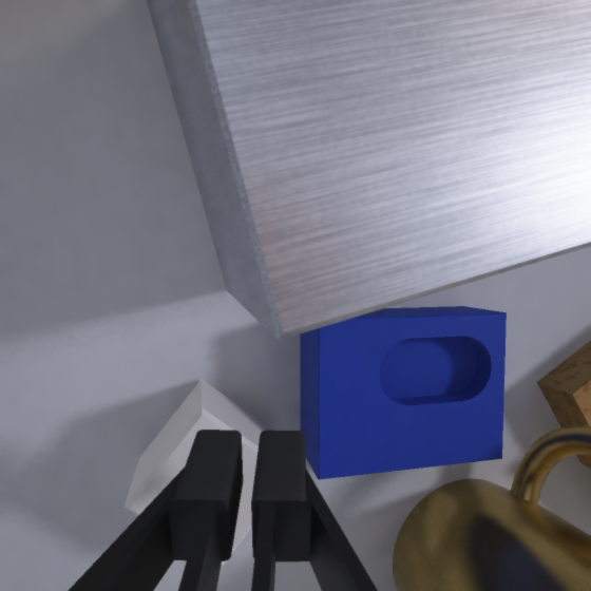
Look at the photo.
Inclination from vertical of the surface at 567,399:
0 degrees
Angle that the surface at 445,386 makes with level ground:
0 degrees
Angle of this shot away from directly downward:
13 degrees
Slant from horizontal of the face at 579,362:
90 degrees
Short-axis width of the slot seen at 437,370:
23 millimetres
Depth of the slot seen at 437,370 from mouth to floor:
8 millimetres
